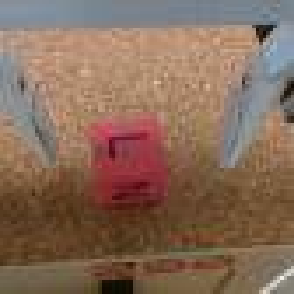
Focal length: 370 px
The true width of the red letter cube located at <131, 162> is 3.3 cm.
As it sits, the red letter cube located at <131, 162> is 3.5 cm tall.
